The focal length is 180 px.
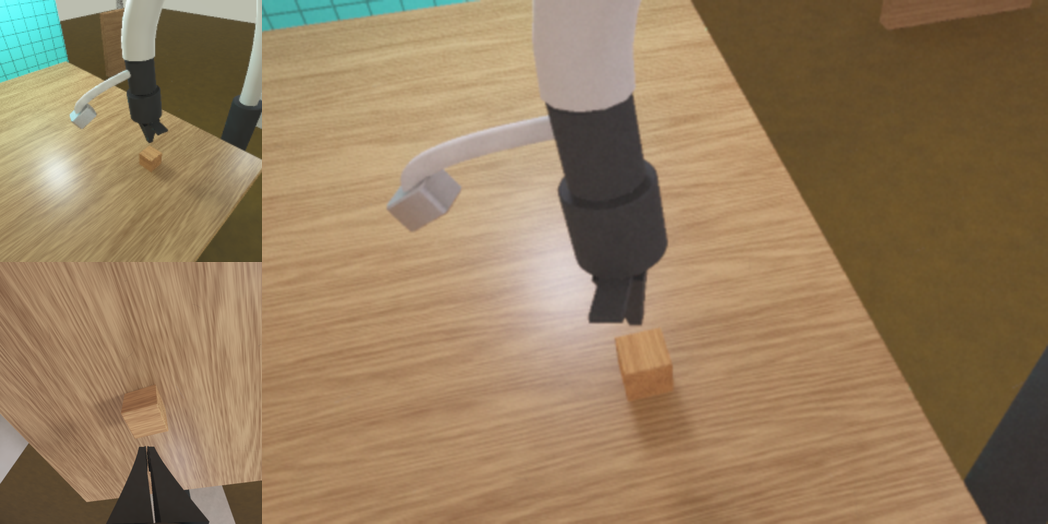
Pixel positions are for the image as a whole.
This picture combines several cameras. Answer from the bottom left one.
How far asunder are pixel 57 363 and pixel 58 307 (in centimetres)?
5.5

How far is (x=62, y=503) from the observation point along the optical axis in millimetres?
1906

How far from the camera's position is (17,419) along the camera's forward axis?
0.787 feet

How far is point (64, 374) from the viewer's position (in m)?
0.196

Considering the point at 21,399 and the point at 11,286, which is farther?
the point at 21,399

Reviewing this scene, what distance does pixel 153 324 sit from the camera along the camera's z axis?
161 mm

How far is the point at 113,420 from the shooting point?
0.747 feet

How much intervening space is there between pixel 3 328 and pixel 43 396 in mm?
80

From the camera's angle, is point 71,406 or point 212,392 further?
point 71,406

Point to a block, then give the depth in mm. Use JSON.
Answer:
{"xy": [144, 412], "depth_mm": 169}

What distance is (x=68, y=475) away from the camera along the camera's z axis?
0.999 ft

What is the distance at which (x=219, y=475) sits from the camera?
0.898 feet

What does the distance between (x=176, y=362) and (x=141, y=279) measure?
0.260 ft

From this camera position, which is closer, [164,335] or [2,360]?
[164,335]

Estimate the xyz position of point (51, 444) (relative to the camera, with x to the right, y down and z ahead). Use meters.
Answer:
(-0.116, 0.076, 0.263)

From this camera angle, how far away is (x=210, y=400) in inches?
7.87

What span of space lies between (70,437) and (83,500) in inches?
76.33

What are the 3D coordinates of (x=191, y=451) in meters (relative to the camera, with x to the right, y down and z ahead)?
(0.084, 0.081, 0.249)
